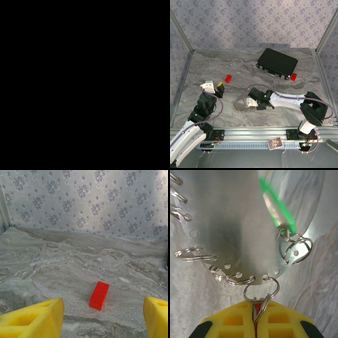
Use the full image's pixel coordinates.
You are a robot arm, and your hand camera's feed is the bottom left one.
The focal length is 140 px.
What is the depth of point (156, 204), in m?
0.57
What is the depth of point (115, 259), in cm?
48.3
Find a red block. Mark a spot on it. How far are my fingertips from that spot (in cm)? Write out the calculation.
Where the fingertips would meet: at (102, 305), depth ≈ 9.3 cm
Red block: at (99, 295), depth ≈ 31.9 cm
Ahead = object depth - fingertip depth = 31.9 - 9.3 = 22.6 cm
Right of the fingertips ≈ -0.4 cm
Down from the fingertips ≈ 6.2 cm
Total distance = √(ahead² + right² + down²) = √(22.6² + (-0.4)² + 6.2²) = 23.4 cm
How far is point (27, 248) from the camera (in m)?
0.47
